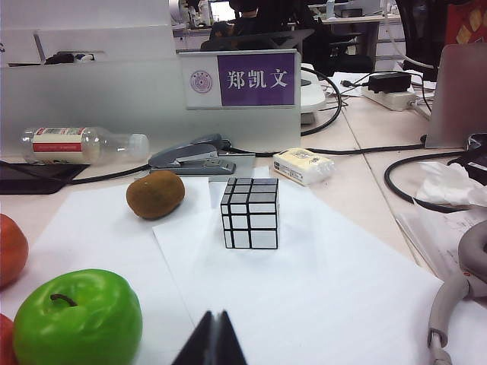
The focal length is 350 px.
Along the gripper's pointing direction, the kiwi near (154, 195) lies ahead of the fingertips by 11.5 inches.
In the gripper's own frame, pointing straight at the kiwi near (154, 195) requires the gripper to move down.
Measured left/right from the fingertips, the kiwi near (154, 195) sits 4.4 inches left.
